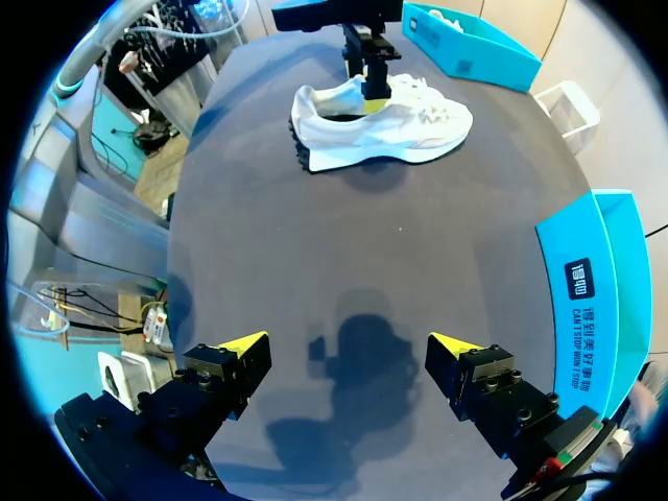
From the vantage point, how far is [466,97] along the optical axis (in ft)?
1.12

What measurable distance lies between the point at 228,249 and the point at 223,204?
0.274ft

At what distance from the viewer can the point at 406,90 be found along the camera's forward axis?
23.8 cm

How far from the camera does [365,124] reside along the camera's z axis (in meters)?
0.23

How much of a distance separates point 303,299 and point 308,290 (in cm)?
1.3

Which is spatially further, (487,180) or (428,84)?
(428,84)

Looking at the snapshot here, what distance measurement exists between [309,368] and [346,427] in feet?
0.33

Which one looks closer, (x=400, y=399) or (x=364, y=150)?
(x=400, y=399)

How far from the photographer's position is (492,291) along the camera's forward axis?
25.6cm

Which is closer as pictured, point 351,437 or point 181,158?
point 351,437

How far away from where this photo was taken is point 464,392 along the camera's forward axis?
6.6 cm

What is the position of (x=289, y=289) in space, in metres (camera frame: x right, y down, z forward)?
(-0.077, 0.043, 0.277)

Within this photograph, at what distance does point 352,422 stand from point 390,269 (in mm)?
213

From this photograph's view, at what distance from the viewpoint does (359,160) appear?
11.78 inches

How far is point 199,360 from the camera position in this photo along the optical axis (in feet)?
0.21

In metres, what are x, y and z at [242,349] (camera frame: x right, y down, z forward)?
(-0.048, 0.042, 0.085)

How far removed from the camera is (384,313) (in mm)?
263

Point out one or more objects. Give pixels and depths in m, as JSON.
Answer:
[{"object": "shoe", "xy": [382, 124], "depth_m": 0.236}]
